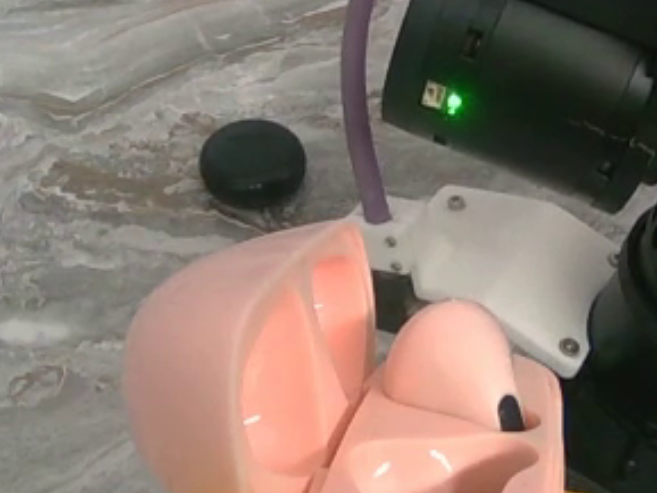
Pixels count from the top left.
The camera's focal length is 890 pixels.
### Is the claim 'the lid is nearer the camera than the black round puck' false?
No

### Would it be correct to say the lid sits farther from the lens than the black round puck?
No

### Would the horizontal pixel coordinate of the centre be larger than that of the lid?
Yes

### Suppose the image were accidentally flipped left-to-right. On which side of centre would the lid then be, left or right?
Right

